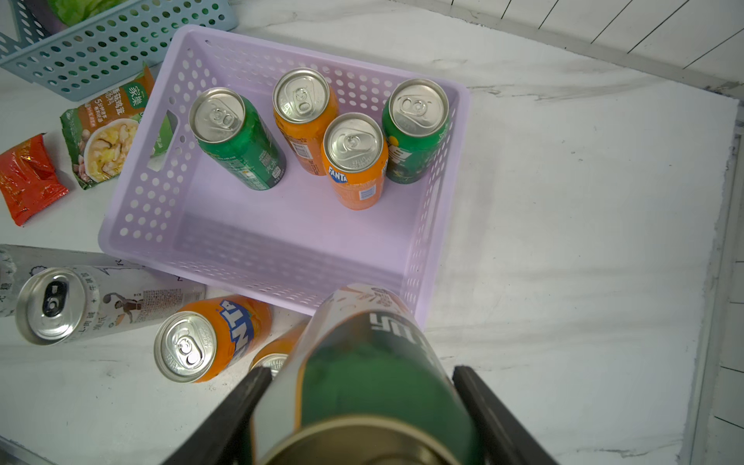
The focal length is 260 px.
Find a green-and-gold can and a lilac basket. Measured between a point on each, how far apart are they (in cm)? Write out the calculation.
Green-and-gold can: pixel (362, 353), depth ~ 7.0 cm
Lilac basket: pixel (282, 225), depth ~ 34.6 cm
Gap across the image ~ 11.3 cm
Depth gap = 34.6 - 7.0 = 27.6 cm
Distance = sqrt(gap across the image**2 + depth gap**2) = sqrt(11.3**2 + 27.6**2) = 29.8 cm
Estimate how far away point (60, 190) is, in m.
0.358
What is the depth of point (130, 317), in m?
0.236
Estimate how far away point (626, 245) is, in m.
0.329
